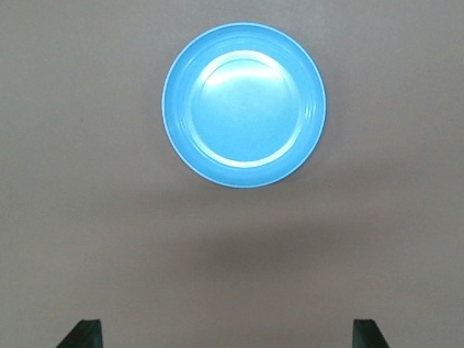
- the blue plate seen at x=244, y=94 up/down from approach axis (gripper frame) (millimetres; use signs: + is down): -121
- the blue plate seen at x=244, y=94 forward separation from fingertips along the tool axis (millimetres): 378
